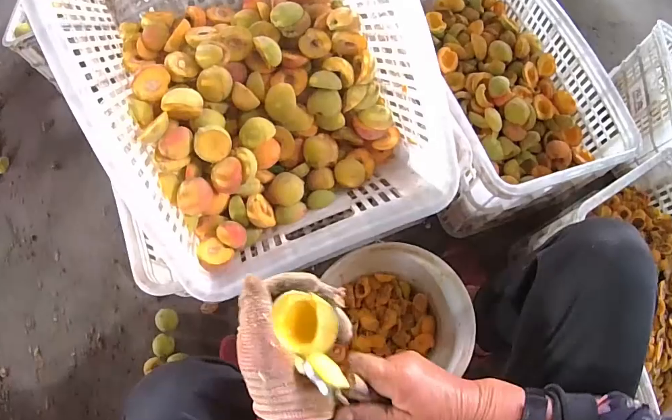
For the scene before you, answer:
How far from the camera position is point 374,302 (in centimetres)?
75.4

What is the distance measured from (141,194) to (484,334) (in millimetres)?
541

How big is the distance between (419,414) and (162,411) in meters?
0.219

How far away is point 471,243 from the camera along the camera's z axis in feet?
2.649

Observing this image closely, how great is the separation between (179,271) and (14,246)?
0.710 metres

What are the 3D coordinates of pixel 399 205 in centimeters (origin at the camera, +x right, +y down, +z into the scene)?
(7.9, -0.7, 51.4)

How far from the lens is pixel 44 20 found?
307 mm

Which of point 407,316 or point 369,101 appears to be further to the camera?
point 407,316

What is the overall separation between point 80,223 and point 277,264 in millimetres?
627

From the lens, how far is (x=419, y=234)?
2.676 feet

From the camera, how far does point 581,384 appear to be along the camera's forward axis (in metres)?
0.346

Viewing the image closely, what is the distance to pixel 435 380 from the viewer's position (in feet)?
1.014

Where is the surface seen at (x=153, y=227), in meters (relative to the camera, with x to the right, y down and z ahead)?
(-0.202, 0.015, 0.431)

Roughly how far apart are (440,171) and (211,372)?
0.350 metres

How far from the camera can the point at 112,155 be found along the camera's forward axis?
38.8 cm

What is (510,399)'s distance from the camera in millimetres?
304

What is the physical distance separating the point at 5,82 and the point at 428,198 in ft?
4.274

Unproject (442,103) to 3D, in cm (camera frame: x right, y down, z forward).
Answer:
(12.2, -12.3, 45.3)

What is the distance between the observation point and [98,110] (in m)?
0.382
